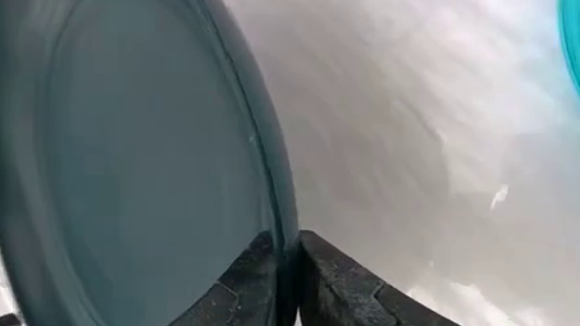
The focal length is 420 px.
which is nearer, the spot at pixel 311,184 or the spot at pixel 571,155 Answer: the spot at pixel 571,155
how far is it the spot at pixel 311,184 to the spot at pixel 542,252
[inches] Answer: approx. 3.3 inches
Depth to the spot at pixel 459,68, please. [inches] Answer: approx. 6.0 inches
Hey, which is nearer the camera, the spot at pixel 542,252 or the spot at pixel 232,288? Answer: the spot at pixel 232,288
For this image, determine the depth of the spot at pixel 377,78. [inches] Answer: approx. 6.6 inches
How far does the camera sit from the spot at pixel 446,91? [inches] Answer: approx. 6.1 inches
